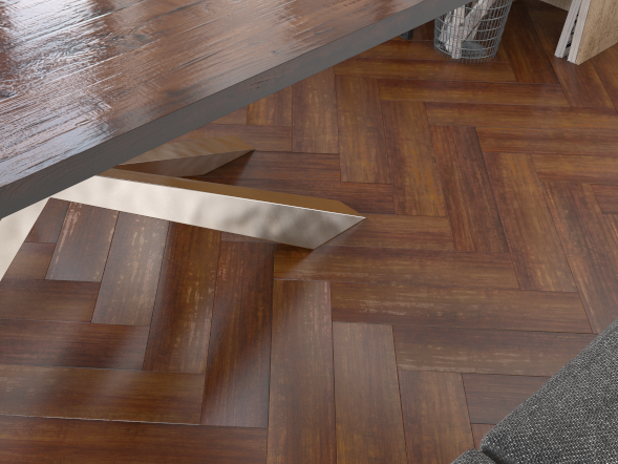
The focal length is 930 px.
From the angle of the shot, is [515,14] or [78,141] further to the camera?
[515,14]

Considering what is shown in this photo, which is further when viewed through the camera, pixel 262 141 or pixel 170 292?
pixel 262 141

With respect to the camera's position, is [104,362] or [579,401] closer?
[579,401]

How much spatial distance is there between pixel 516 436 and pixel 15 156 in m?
0.83

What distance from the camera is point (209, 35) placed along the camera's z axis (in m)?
1.54

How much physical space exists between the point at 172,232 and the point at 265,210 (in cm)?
27

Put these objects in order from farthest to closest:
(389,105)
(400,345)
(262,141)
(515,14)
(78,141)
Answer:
(515,14), (389,105), (262,141), (400,345), (78,141)

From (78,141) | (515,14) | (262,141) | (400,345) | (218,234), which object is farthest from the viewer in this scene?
(515,14)

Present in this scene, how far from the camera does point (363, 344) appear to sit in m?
2.05

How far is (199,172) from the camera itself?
2474 millimetres

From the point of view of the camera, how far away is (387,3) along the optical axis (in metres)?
1.66

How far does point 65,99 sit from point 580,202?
1576 mm

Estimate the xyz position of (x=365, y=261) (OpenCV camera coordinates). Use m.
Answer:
(0.14, 0.07, 2.27)

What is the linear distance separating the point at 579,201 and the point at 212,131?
1.02m

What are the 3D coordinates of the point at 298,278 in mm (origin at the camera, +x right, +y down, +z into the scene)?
(-26, 110, 2206)

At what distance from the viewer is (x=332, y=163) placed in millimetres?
2588

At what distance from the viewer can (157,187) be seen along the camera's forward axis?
2.02m

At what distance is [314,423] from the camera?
1875 mm

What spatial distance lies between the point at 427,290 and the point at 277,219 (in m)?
0.39

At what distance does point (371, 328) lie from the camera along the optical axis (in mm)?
2094

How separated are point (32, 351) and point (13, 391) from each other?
0.37ft

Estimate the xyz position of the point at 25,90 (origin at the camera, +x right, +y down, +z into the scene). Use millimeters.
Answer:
(-428, -213, 1372)

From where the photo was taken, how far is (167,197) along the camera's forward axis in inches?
80.1
